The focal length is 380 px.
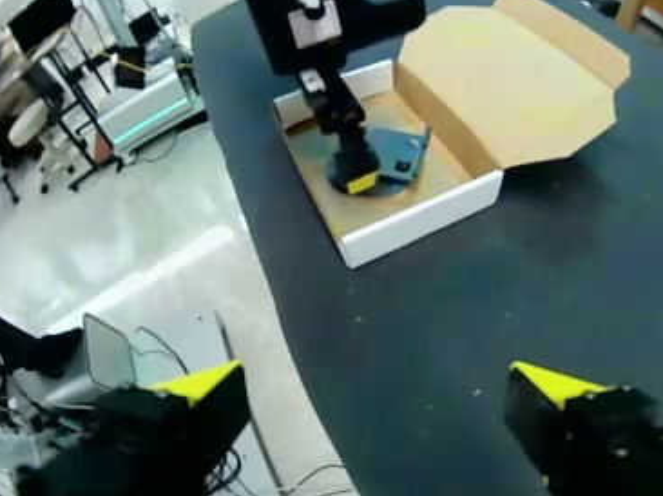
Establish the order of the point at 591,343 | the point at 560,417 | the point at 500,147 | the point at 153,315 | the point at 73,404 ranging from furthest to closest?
the point at 153,315 > the point at 73,404 > the point at 500,147 > the point at 591,343 > the point at 560,417

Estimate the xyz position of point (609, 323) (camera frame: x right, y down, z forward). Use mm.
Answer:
(214, 63, 234)

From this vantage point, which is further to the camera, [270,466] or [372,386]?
[270,466]

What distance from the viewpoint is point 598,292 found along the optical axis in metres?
0.25

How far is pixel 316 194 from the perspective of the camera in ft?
1.15

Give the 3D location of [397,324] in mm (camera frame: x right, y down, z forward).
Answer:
(48, 58, 275)

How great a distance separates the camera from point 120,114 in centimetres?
146.7

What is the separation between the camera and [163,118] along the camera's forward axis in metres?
1.59

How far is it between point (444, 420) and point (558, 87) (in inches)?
11.82

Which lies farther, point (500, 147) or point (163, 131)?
point (163, 131)

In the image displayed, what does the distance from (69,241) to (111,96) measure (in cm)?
72.1

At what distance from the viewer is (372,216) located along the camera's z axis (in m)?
0.33

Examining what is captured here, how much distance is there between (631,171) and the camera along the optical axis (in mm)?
297

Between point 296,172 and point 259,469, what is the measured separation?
791mm

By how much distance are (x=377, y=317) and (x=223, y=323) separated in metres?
0.96

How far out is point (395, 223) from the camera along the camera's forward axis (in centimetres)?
27.5

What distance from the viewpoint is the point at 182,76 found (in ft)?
5.13

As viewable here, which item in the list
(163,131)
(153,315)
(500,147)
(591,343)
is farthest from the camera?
(163,131)

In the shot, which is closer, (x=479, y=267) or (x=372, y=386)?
(x=372, y=386)

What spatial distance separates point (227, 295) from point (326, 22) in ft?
3.63

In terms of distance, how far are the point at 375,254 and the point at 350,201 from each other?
2.47 inches

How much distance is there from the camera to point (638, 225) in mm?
266

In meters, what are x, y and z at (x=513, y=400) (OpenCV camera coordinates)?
(0.058, 0.052, 0.108)
